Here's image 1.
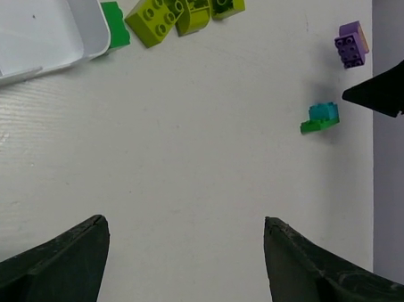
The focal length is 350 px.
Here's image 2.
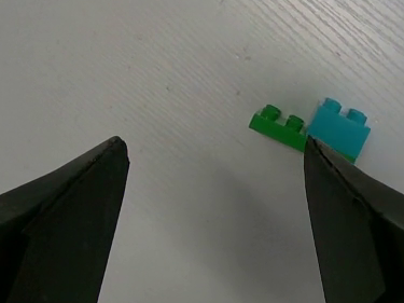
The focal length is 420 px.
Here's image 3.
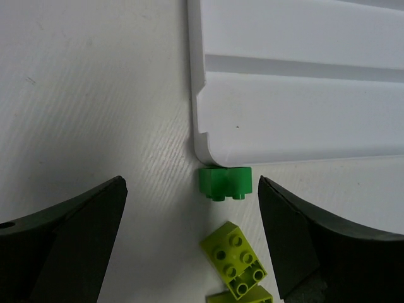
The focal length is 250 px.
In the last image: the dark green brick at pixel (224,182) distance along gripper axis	1.5 centimeters.
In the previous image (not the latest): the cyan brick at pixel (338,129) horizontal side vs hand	Right.
